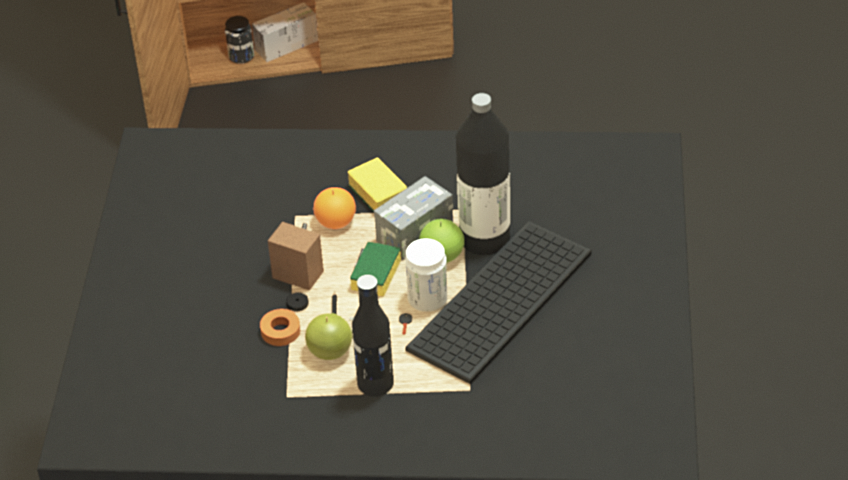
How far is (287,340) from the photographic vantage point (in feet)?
10.570

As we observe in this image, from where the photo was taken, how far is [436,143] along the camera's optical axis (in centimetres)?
357.1

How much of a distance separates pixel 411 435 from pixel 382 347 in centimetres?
14.6

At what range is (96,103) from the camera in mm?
5148

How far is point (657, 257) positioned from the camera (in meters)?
3.340

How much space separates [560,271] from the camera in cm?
330.1

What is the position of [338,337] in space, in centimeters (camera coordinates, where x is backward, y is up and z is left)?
(-315.5, -15.7, 13.7)

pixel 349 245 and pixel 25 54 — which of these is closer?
pixel 349 245

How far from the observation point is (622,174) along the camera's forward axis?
349.2 centimetres

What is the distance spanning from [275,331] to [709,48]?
7.615 ft

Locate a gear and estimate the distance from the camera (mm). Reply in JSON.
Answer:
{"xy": [297, 302], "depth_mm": 3282}

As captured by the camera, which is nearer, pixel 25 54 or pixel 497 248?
pixel 497 248

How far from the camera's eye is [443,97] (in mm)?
5111

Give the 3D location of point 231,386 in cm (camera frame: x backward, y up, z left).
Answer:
(-316.8, -23.6, 31.0)

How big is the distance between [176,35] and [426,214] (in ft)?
6.067

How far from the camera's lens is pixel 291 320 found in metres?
3.241

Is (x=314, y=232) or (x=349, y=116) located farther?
(x=349, y=116)

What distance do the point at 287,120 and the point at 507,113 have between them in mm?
568
